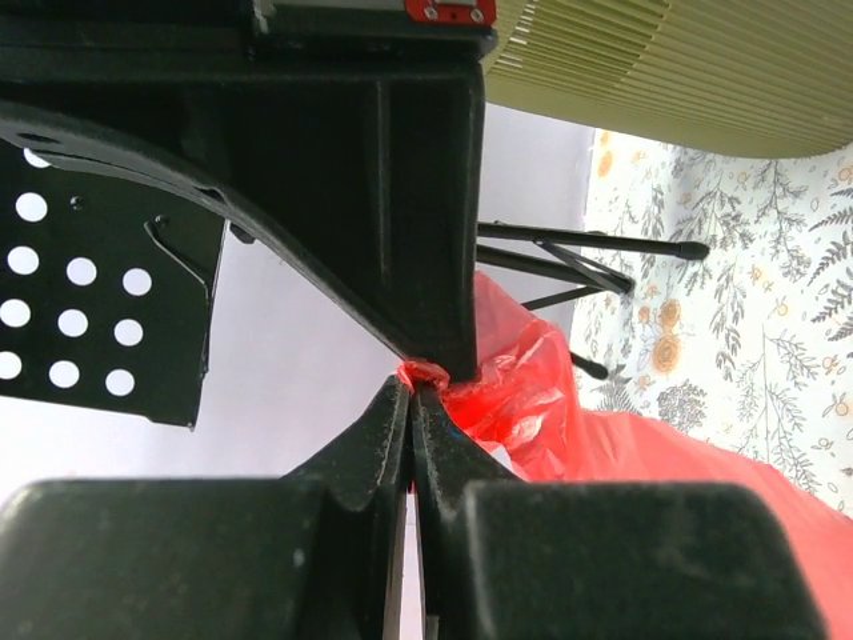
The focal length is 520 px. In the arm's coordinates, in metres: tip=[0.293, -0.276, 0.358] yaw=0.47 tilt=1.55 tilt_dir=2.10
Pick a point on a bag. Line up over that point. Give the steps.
Bag: at (533, 400)
Spot straight below the gripper: (466, 397)
Gap right in the picture ≈ -0.009 m, ignoring height (the point only appears right of the landing spot because of the viewpoint)
Gap up in the picture ≈ 0.008 m
Picture right, in the arm's axes = (cos(yaw), sin(yaw)) = (cos(0.47), sin(0.47)) = (0.892, 0.453)
Picture up, in the arm's axes = (-sin(yaw), cos(yaw)) = (-0.453, 0.892)
Move = gap right × picture right + gap up × picture up = -0.009 × (0.892, 0.453) + 0.008 × (-0.453, 0.892) = (-0.012, 0.003) m
Target = tip + move = (0.293, -0.276) + (-0.012, 0.003) = (0.281, -0.273) m
Distance to move = √((-0.012)² + 0.003²) = 0.012 m
Lined up to begin with (within 0.02 m)? 0.012 < 0.02, so yes
